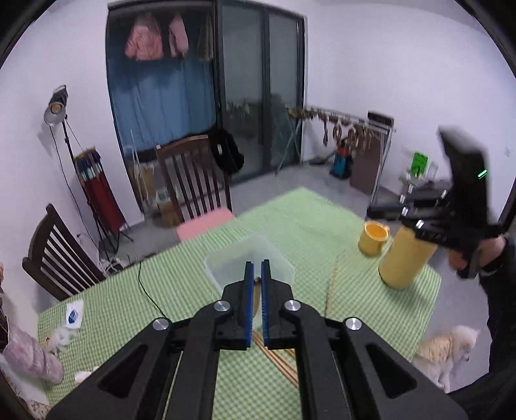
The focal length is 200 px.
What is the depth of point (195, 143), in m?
1.019
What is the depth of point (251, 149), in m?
2.447
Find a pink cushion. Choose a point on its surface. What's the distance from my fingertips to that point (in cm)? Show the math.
Where the fingertips would meet: pixel (255, 269), depth ≈ 13.1 cm
Pink cushion: pixel (196, 226), depth ≈ 113.9 cm
Ahead = object depth − fingertip depth = 113.9 − 13.1 = 100.8 cm
Right of the fingertips ≈ -35.1 cm
Down from the fingertips ≈ 1.7 cm
Distance = √(ahead² + right² + down²) = √(100.8² + (-35.1)² + 1.7²) = 106.7 cm
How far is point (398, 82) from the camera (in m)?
1.448
